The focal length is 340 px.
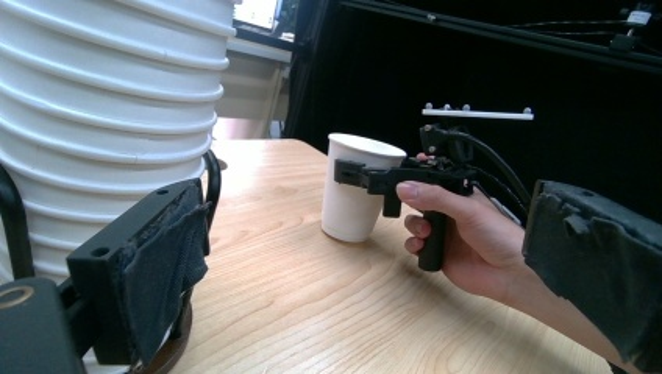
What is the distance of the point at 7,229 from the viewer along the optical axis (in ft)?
0.42

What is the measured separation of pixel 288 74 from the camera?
1.96m

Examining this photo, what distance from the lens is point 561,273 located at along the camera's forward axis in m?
0.08

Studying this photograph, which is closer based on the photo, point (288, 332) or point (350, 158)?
point (288, 332)

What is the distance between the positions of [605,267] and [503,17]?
1.31m

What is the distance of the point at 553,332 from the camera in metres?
0.36

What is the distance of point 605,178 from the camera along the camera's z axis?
0.94m

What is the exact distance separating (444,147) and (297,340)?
20.9cm

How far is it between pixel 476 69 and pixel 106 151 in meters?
1.27

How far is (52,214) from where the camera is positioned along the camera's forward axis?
130 mm

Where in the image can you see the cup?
[356,194]

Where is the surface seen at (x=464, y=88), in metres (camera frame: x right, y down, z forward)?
(0.479, -0.356, 1.211)

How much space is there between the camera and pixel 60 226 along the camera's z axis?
0.14 m

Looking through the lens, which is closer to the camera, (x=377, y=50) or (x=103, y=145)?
(x=103, y=145)

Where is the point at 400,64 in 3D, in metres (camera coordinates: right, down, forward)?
(0.287, -0.508, 1.398)

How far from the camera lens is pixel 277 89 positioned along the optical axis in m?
2.01

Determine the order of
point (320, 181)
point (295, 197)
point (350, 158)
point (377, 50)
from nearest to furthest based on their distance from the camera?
point (350, 158), point (295, 197), point (320, 181), point (377, 50)

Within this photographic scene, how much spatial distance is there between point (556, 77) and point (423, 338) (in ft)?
3.42
